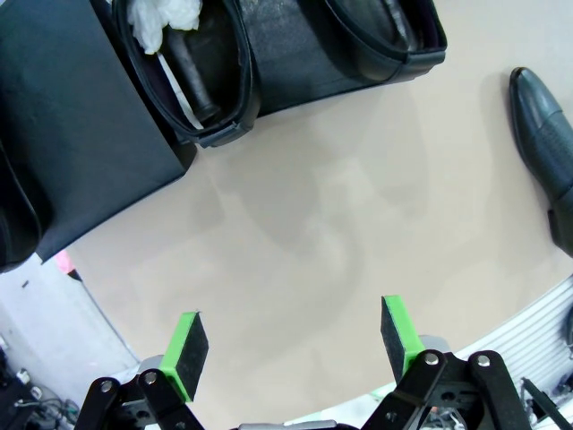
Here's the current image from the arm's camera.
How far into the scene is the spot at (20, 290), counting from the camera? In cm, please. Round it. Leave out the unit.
140
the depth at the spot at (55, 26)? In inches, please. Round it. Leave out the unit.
7
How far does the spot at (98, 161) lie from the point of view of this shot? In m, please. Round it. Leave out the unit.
0.26
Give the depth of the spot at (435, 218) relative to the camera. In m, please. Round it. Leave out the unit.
0.35
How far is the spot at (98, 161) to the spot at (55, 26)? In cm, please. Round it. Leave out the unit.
13
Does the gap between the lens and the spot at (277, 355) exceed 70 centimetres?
No.
